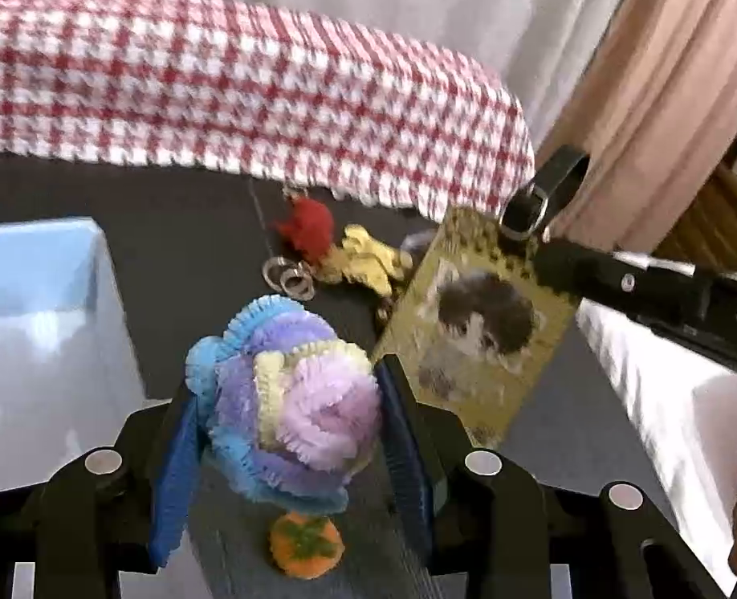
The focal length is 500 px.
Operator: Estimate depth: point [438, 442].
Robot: Roughly 9.0 centimetres
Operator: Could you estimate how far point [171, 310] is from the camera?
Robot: Roughly 28.5 centimetres
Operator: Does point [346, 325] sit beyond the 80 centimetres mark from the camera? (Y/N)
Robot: N
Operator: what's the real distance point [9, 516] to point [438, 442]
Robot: Roughly 7.8 centimetres
